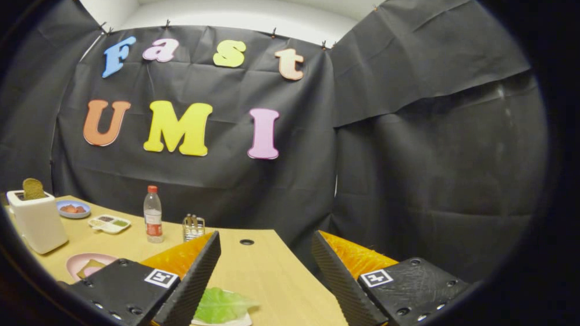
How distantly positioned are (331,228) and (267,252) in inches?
23.12

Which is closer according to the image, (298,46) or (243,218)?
(243,218)

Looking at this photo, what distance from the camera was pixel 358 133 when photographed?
0.923 m

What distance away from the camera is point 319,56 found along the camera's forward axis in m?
1.126

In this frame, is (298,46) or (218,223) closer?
(218,223)

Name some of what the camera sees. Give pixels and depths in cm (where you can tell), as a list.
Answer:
- tabletop (268, 269): 43.5 cm
- toaster (38, 219)
- pink plate (77, 260)

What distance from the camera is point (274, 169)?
1.014 m

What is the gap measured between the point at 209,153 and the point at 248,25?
1130 millimetres

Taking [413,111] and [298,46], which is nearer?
[413,111]

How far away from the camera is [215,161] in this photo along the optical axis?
2.949ft

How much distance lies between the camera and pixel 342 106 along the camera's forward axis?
1043 millimetres

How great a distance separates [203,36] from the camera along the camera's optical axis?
861 millimetres

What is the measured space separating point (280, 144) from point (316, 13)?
1.948 meters

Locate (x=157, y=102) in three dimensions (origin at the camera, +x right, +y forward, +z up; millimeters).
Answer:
(-721, 781, 369)

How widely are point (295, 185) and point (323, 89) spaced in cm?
71.4

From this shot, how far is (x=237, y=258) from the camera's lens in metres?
0.480

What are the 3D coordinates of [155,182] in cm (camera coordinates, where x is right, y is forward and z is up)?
(-67.4, 76.8, -12.7)

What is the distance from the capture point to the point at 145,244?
41.3 cm
